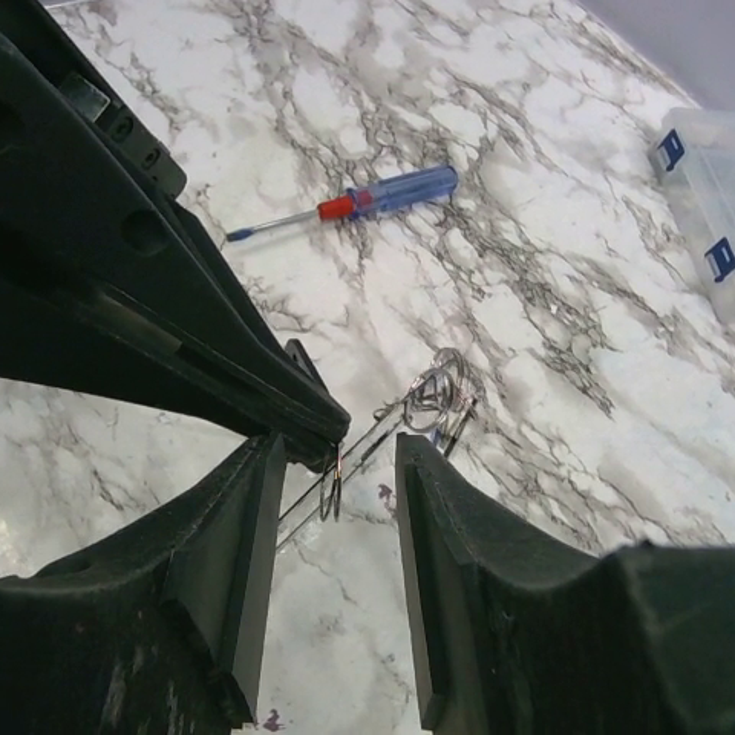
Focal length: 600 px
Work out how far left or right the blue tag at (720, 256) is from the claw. 28.3 centimeters right
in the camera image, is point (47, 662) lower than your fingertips yes
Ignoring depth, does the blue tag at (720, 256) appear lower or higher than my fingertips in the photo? higher
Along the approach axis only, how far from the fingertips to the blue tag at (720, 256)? 27.8 centimeters
